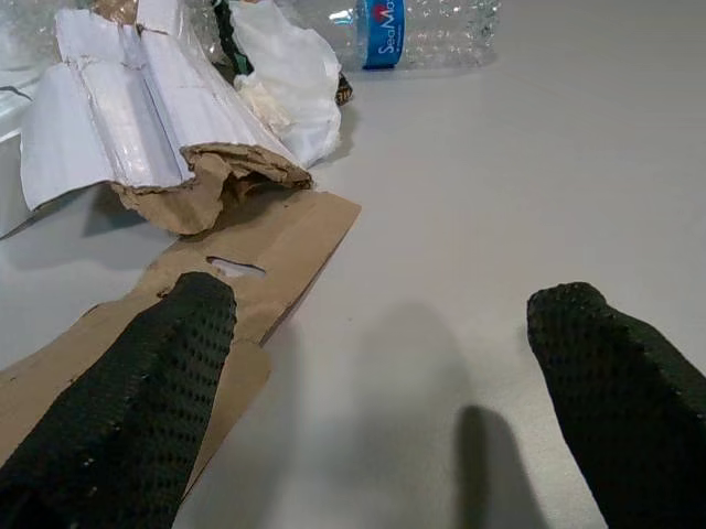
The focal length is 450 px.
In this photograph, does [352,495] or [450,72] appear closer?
[352,495]

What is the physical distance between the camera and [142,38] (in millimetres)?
169

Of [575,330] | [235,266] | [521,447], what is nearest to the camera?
[575,330]

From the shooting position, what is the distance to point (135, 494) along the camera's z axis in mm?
60

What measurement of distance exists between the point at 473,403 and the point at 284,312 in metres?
0.06

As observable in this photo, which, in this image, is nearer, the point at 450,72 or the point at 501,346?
the point at 501,346

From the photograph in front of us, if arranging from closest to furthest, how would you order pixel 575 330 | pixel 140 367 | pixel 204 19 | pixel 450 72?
1. pixel 140 367
2. pixel 575 330
3. pixel 204 19
4. pixel 450 72

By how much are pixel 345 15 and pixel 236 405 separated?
24.5 centimetres

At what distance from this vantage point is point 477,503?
0.327 feet

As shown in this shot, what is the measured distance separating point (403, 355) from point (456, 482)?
0.04 meters

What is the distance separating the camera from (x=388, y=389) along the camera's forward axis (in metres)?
0.12

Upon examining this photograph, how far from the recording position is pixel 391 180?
0.650 feet

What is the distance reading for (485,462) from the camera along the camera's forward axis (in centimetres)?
10.6

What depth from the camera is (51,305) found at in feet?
0.46

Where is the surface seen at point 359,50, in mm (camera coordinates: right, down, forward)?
(5, -130, 277)

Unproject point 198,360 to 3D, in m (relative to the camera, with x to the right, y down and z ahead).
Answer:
(-0.027, 0.018, 0.078)

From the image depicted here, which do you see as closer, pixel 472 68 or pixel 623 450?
pixel 623 450

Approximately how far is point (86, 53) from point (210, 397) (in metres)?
0.15

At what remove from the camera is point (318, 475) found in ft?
0.34

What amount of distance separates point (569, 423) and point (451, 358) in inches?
1.73

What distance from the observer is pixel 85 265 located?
0.15 meters

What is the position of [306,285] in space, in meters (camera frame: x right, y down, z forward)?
(-0.015, 0.009, 0.148)
